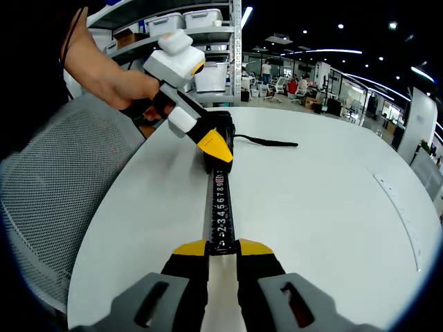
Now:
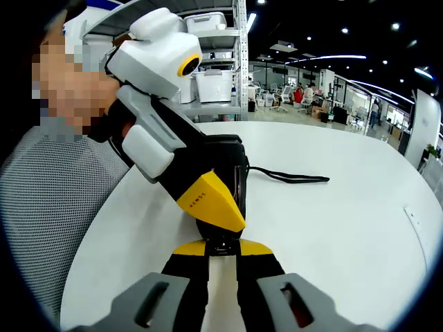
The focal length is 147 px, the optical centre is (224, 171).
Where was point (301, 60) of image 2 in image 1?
[297, 52]
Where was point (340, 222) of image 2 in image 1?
[304, 170]
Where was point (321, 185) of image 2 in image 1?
[291, 149]
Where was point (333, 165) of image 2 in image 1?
[305, 138]
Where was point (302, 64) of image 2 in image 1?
[298, 56]
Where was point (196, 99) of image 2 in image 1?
[192, 89]
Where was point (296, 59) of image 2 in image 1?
[292, 51]
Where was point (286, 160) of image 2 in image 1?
[266, 133]
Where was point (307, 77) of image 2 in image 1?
[303, 68]
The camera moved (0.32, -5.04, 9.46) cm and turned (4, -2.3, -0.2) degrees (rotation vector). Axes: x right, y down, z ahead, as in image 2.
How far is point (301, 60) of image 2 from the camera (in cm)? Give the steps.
Same point in image 1: (297, 52)
Lens distortion: too large to triangulate
Estimated depth: about 396.4 cm
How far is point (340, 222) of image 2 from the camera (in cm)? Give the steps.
Same point in image 1: (304, 170)
Lens distortion: too large to triangulate
Estimated depth: about 13.5 cm
